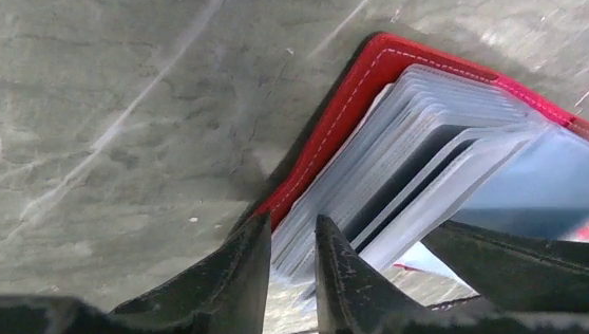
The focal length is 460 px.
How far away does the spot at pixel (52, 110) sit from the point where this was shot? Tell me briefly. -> 10.1cm from the camera.
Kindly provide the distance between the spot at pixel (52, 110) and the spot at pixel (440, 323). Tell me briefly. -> Roughly 9.6cm in a straight line.
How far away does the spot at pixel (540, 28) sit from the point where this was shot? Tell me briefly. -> About 14.3cm from the camera.
